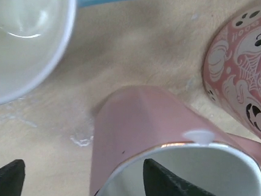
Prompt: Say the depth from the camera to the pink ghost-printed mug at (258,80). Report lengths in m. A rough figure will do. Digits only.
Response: 0.13

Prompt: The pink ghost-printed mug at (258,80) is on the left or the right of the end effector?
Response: right

